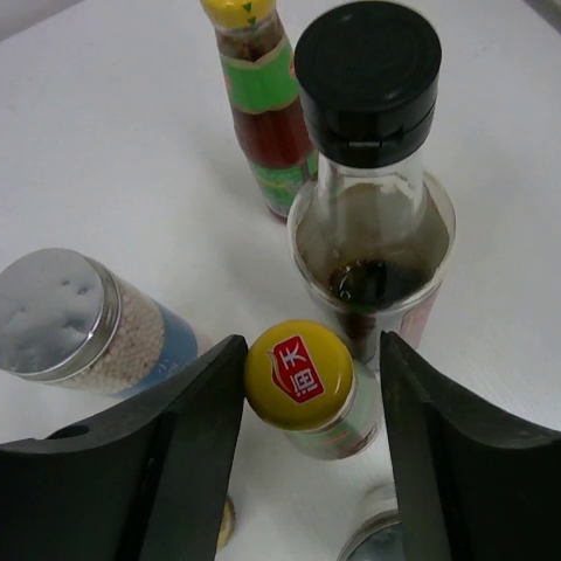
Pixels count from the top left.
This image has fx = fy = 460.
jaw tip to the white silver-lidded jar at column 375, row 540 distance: 68 millimetres
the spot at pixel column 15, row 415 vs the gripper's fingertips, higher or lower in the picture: lower
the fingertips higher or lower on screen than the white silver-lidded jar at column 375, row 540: higher
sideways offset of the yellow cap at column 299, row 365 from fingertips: 3 millimetres left
